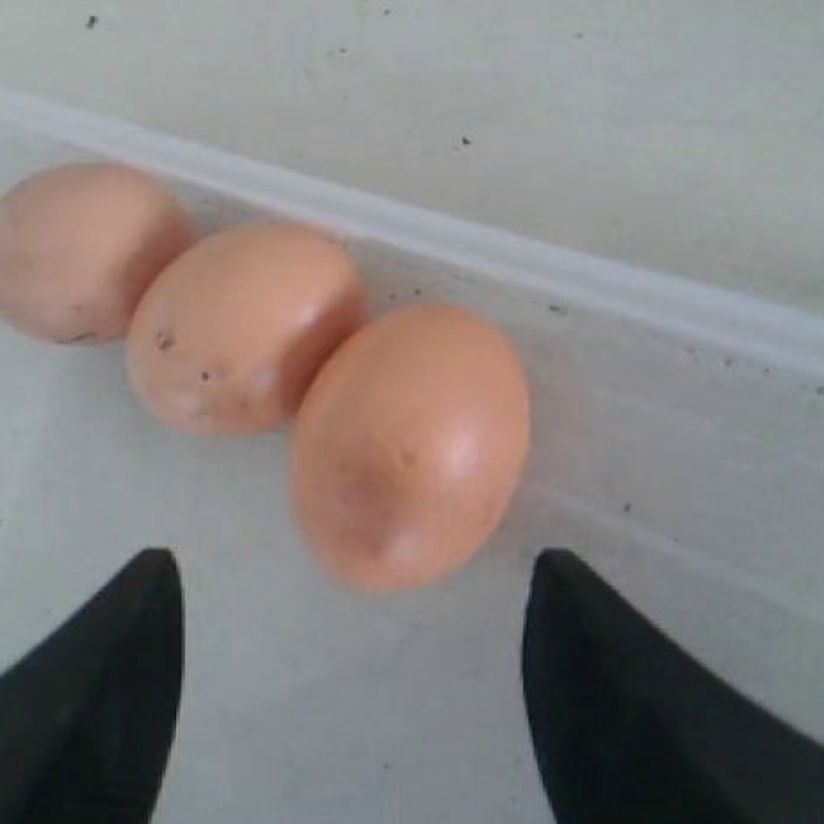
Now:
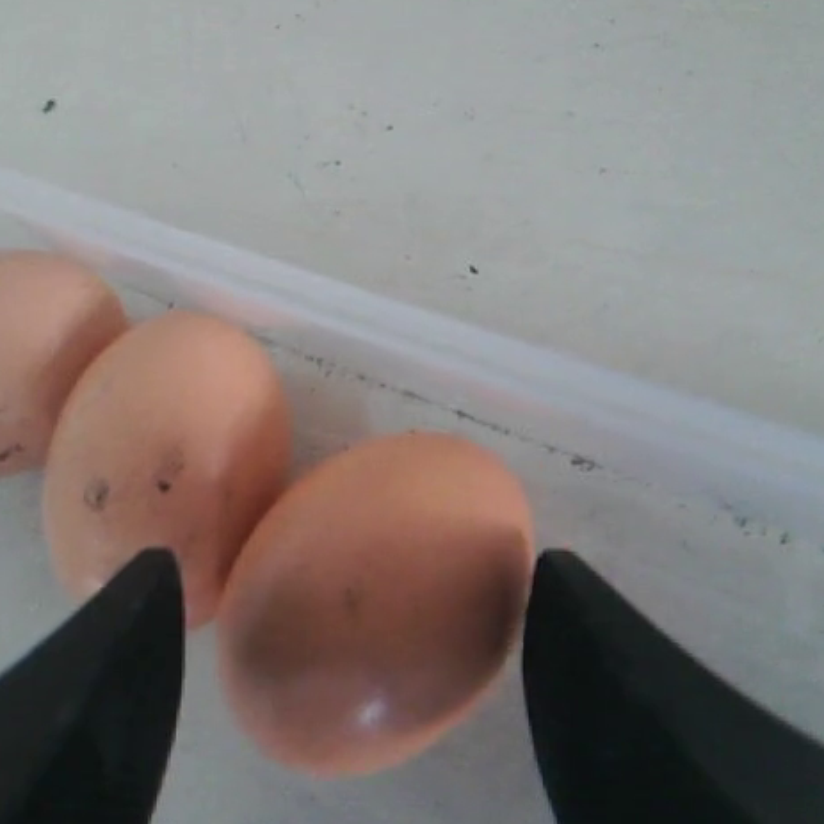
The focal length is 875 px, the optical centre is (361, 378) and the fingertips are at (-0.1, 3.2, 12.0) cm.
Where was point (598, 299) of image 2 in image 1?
[577, 159]
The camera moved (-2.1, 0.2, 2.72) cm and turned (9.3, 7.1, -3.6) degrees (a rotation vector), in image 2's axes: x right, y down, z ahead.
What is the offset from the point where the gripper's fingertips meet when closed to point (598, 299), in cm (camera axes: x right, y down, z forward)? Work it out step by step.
Same point in image 1: (577, 159)
Lens distortion: small
With the camera's turn undone = (577, 159) rotated by (-9.3, -7.1, 3.6) degrees = (469, 318)
Parallax in x = 469 − 598 = -129 px
Pixels from centre = 469 − 361 = 108 px
Depth = (focal length × move right − pixels from centre × move ahead) / parallax = (875 × (-2.1) − 108 × 2.72) / (-129) = (-1837.5 − 293.76) / (-129) = -2131.26 / (-129) = 16.5 cm
Right of the camera = (x − centre x) × depth / focal length = (598 − 361) × 16.5 / 875 = 4.5 cm
Down from the camera = (y − centre y) × depth / focal length = (299 − 378) × 16.5 / 875 = -1.5 cm
From the fingertips = (right, down, depth) − fingertips = (4.5, -1.5, 16.5) − (-0.1, 3.2, 12.0) = (4.6, -4.7, 4.5) cm
Between the fingers? no
